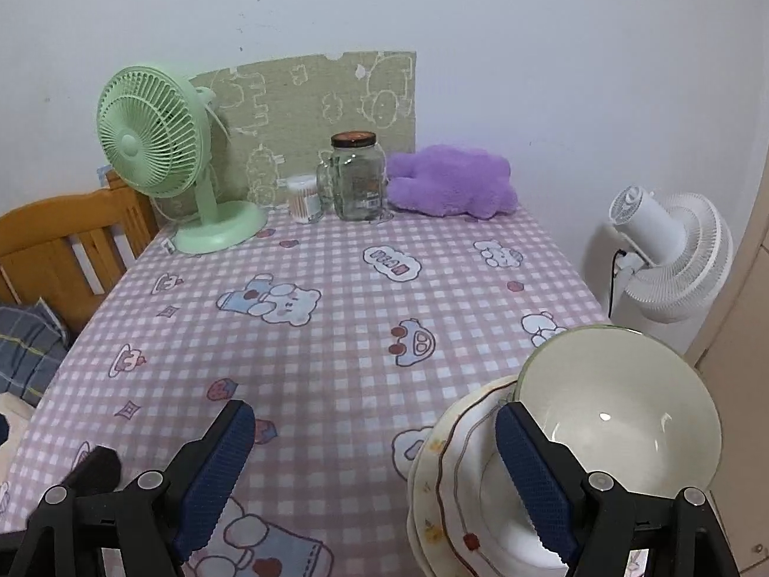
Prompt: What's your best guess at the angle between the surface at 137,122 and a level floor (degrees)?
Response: 89°

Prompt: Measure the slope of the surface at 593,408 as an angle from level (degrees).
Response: 40°

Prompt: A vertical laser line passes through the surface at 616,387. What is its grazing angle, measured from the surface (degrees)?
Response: 35°

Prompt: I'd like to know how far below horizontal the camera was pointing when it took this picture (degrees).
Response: 36°

